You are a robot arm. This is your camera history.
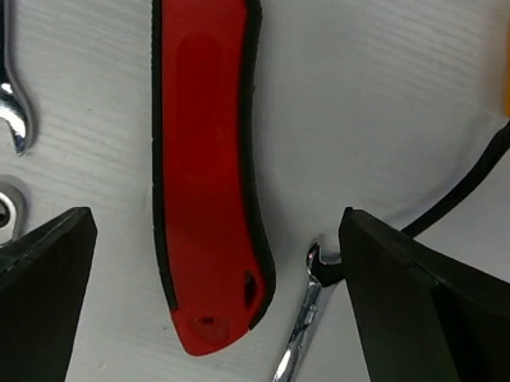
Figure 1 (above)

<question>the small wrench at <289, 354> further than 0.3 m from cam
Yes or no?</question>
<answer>no</answer>
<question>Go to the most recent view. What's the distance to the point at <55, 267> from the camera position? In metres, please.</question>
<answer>about 0.114 m</answer>
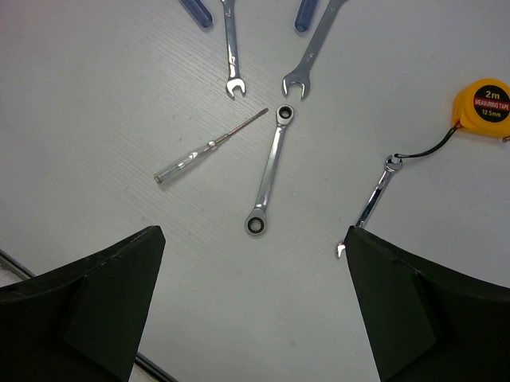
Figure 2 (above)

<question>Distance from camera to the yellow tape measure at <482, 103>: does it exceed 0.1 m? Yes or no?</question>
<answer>yes</answer>
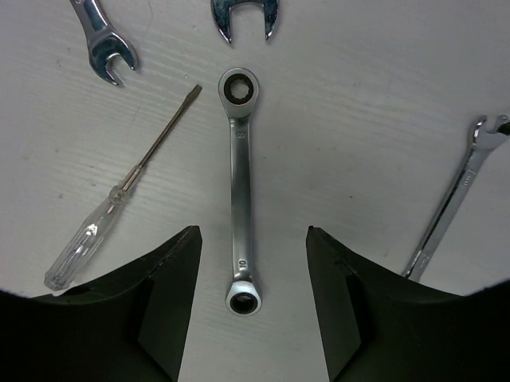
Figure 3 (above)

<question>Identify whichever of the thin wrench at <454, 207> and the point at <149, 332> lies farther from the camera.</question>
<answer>the thin wrench at <454, 207></answer>
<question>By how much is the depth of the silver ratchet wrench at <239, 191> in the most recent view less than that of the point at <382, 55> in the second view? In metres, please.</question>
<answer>0.173 m</answer>
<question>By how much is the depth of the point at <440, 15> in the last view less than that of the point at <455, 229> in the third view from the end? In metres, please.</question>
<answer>0.049 m</answer>
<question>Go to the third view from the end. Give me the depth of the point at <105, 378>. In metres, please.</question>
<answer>about 0.217 m</answer>
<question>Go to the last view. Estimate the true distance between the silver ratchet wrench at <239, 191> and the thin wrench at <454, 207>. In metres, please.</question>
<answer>about 0.117 m</answer>
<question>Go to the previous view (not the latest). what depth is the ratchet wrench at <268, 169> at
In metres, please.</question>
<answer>about 0.320 m</answer>
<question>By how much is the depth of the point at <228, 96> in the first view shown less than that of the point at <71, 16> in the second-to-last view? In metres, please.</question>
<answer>0.185 m</answer>
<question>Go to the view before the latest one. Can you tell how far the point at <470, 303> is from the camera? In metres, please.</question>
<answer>about 0.061 m</answer>
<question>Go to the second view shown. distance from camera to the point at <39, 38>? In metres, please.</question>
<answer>about 0.329 m</answer>
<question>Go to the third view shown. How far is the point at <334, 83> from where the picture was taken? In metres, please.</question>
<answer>about 0.146 m</answer>
